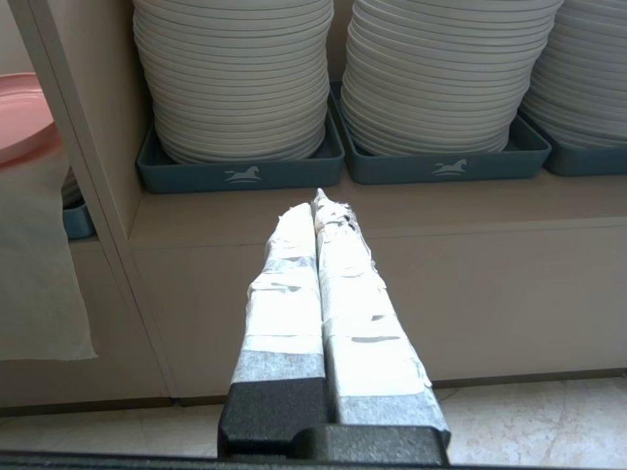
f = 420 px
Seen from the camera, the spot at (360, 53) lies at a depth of 0.521 m.
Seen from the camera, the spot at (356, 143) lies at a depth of 0.581 m.
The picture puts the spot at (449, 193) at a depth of 0.542 m.
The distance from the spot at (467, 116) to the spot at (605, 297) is 0.349 m.
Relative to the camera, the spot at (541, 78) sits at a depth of 0.590 m.
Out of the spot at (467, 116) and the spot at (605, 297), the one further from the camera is the spot at (605, 297).
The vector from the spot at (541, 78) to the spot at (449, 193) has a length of 0.215 m.
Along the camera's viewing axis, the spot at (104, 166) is 0.402 m out.
